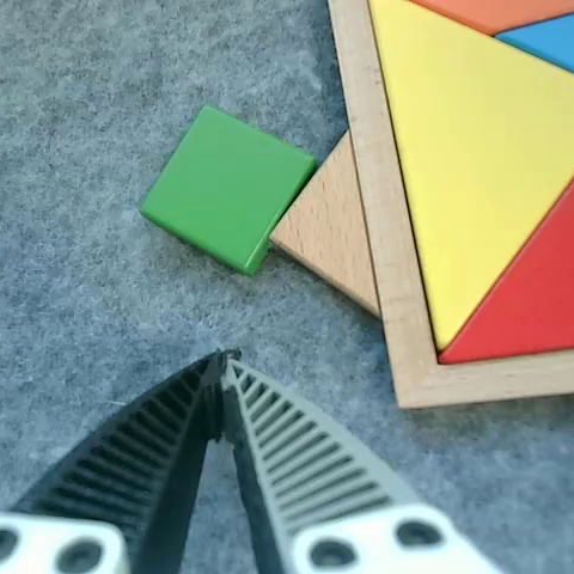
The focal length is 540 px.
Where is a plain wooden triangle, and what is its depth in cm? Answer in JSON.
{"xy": [331, 227], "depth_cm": 13.8}
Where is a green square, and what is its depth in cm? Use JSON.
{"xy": [227, 184], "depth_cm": 14.5}
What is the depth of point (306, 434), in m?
0.095
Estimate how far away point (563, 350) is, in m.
0.118
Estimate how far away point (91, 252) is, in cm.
16.5
